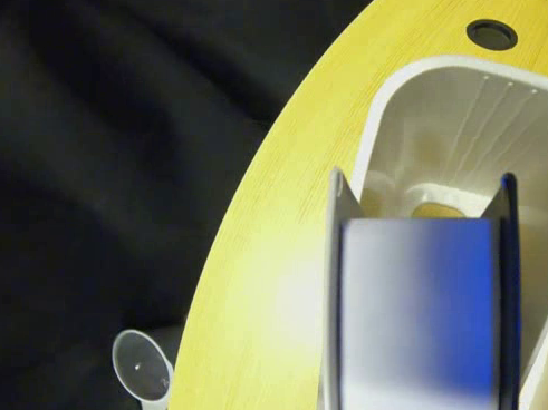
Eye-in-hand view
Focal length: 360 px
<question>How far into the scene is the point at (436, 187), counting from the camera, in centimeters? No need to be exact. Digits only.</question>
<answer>27</answer>
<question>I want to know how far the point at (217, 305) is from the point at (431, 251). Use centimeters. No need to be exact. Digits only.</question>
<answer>28</answer>
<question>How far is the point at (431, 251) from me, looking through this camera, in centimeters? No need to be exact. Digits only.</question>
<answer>6</answer>
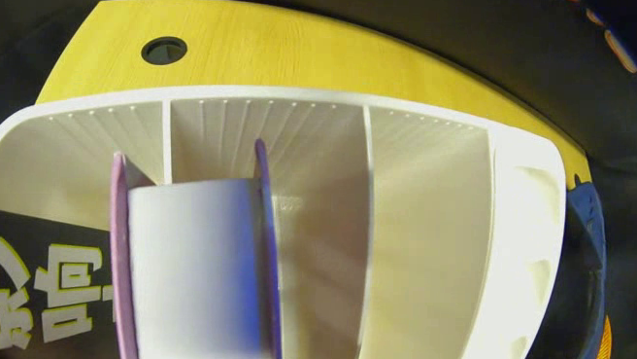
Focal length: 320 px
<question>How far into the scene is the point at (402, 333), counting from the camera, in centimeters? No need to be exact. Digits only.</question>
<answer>23</answer>
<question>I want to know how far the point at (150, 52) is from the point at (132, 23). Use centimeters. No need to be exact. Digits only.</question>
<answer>8</answer>
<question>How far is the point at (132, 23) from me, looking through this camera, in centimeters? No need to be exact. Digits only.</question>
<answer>33</answer>
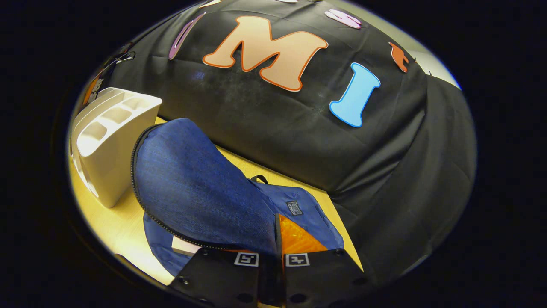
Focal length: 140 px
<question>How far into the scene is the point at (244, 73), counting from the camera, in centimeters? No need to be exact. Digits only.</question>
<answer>38</answer>
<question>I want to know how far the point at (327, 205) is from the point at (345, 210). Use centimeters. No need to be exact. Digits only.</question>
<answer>26</answer>
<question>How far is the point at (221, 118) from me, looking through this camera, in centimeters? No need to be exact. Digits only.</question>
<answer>46</answer>
